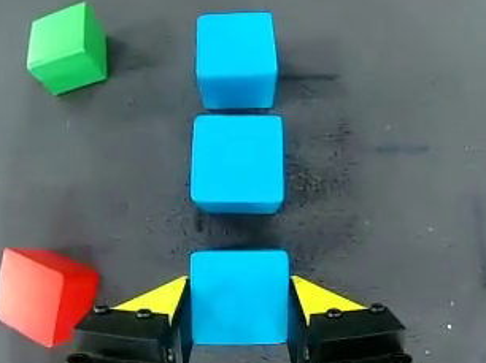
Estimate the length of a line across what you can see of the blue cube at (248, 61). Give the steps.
True size ~ 2.9 cm
Opposite edges: (197, 61), (277, 61)
Size in the image = 277 - 197 = 80 px
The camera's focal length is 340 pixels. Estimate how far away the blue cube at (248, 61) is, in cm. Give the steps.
Depth = focal length * true size / size in the image = 340 * 2.9 / 80 = 12.3 cm
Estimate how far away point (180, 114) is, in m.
0.142
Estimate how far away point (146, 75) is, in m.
0.148
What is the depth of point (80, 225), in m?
0.129
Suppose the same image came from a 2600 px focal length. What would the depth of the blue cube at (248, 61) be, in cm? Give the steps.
Depth = focal length * true size / size in the image = 2600 * 2.9 / 80 = 94.2 cm
